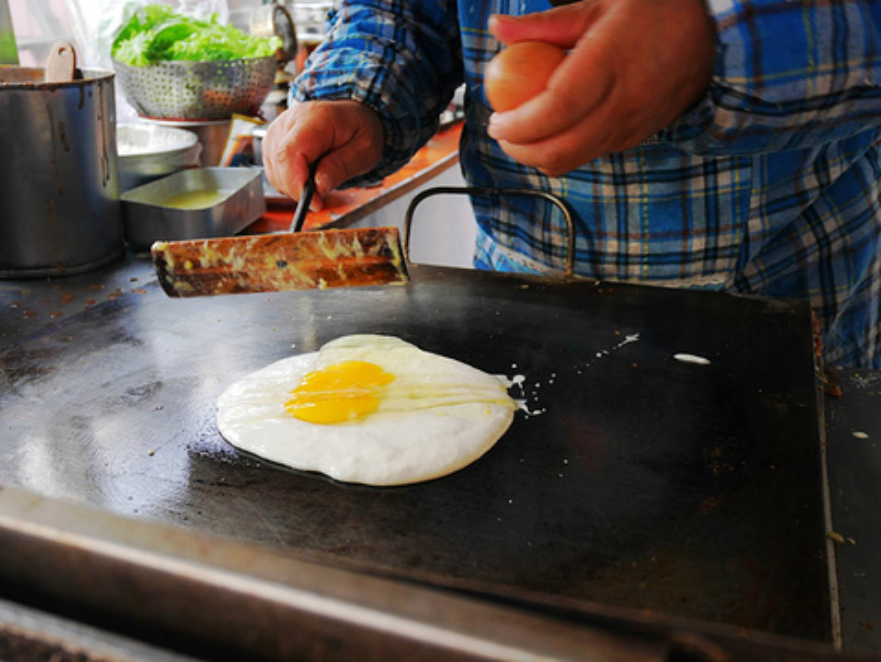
Euclidean distance the fried egg located at (368, 412) to the kitchen utensil located at (282, 260): 13 cm.
the fried egg longest dimension: 16 cm.
